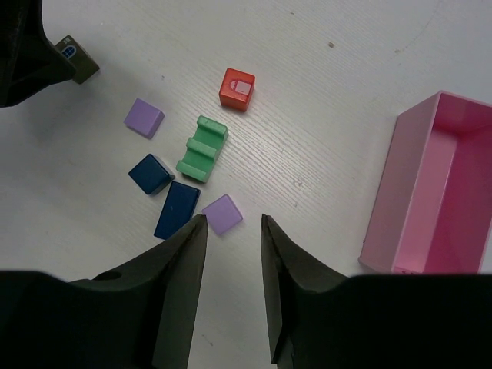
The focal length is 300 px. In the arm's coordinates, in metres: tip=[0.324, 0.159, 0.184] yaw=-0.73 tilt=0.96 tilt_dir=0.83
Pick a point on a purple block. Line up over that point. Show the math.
Purple block: pixel (223, 214)
Going straight down, the gripper lands at: (238, 217)
Gap right in the image ≈ -0.015 m
Gap up in the image ≈ 0.003 m
Image right, in the arm's axes = (cos(yaw), sin(yaw)) = (cos(-0.73), sin(-0.73)) = (0.745, -0.667)
Image up, in the arm's axes = (-sin(yaw), cos(yaw)) = (0.667, 0.745)
Move = gap right × image right + gap up × image up = -0.015 × (0.745, -0.667) + 0.003 × (0.667, 0.745) = (-0.009, 0.012) m
Goal = tip + move = (0.324, 0.159) + (-0.009, 0.012) = (0.315, 0.171) m
Distance to move = √((-0.009)² + 0.012²) = 0.015 m
Lined up to begin with (within 0.02 m)? 0.015 < 0.02, so yes
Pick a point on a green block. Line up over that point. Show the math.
Green block: pixel (204, 146)
Going straight down, the gripper lands at: (238, 217)
Gap right in the image ≈ -0.034 m
Gap up in the image ≈ 0.069 m
Image right, in the arm's axes = (cos(yaw), sin(yaw)) = (cos(-0.73), sin(-0.73)) = (0.745, -0.667)
Image up, in the arm's axes = (-sin(yaw), cos(yaw)) = (0.667, 0.745)
Move = gap right × image right + gap up × image up = -0.034 × (0.745, -0.667) + 0.069 × (0.667, 0.745) = (0.021, 0.074) m
Goal = tip + move = (0.324, 0.159) + (0.021, 0.074) = (0.345, 0.233) m
Distance to move = √(0.021² + 0.074²) = 0.077 m
Lined up to begin with (within 0.02 m)? 0.077 ≥ 0.02, so no
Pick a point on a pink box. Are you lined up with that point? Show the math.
Pink box: pixel (431, 222)
Going straight down, the gripper lands at: (238, 217)
Gap right in the image ≈ 0.208 m
Gap up in the image ≈ -0.004 m
Image right, in the arm's axes = (cos(yaw), sin(yaw)) = (cos(-0.73), sin(-0.73)) = (0.745, -0.667)
Image up, in the arm's axes = (-sin(yaw), cos(yaw)) = (0.667, 0.745)
Move = gap right × image right + gap up × image up = 0.208 × (0.745, -0.667) + (-0.004) × (0.667, 0.745) = (0.152, -0.142) m
Goal = tip + move = (0.324, 0.159) + (0.152, -0.142) = (0.476, 0.017) m
Distance to move = √(0.152² + (-0.142)²) = 0.208 m
Lined up (within 0.02 m)? 0.208 ≥ 0.02, so no
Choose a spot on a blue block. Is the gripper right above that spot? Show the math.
Blue block: pixel (151, 174)
Going straight down, the gripper lands at: (238, 217)
Gap right in the image ≈ -0.085 m
Gap up in the image ≈ 0.041 m
Image right, in the arm's axes = (cos(yaw), sin(yaw)) = (cos(-0.73), sin(-0.73)) = (0.745, -0.667)
Image up, in the arm's axes = (-sin(yaw), cos(yaw)) = (0.667, 0.745)
Move = gap right × image right + gap up × image up = -0.085 × (0.745, -0.667) + 0.041 × (0.667, 0.745) = (-0.036, 0.087) m
Goal = tip + move = (0.324, 0.159) + (-0.036, 0.087) = (0.288, 0.246) m
Distance to move = √((-0.036)² + 0.087²) = 0.094 m
Lined up (within 0.02 m)? 0.094 ≥ 0.02, so no
